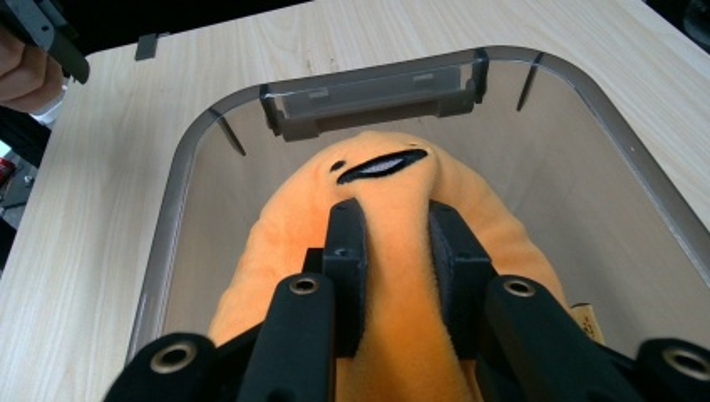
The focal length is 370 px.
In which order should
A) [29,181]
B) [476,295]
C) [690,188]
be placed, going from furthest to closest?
[29,181] > [690,188] > [476,295]

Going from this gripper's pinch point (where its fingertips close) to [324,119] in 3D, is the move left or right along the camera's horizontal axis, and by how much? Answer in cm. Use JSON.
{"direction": "left", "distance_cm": 2.3}

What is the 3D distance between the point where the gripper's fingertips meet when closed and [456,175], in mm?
27

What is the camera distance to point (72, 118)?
367 millimetres

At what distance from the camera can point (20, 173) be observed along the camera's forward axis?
1284 millimetres

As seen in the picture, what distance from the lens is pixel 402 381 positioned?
0.07 meters

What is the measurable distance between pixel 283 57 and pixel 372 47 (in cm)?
9.3

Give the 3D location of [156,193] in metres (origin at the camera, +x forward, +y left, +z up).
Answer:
(0.302, 0.165, 0.006)

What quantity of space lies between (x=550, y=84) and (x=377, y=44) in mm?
260

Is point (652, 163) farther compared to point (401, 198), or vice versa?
point (652, 163)

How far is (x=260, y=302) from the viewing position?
8.9cm

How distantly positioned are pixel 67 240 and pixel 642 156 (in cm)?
36.6

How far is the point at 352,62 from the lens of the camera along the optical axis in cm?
36.2

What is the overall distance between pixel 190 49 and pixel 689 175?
47.4cm

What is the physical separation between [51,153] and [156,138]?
0.10 metres

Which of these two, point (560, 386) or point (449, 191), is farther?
point (449, 191)

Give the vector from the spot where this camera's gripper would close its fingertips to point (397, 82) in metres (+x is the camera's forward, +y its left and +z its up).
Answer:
(0.044, -0.010, 0.057)

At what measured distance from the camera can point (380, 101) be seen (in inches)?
6.39

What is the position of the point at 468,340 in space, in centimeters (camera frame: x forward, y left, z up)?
(7.7, -2.4, -3.0)

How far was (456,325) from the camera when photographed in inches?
3.00

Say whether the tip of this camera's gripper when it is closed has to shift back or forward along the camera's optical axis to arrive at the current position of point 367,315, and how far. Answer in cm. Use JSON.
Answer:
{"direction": "back", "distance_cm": 3.3}

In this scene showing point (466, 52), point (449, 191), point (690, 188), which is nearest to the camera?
point (449, 191)

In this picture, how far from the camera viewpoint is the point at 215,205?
0.496 feet

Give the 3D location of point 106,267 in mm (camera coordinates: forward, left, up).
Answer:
(269, 185, -49)

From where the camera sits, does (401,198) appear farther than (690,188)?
No

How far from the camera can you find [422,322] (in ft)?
0.25

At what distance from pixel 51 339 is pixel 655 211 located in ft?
1.11
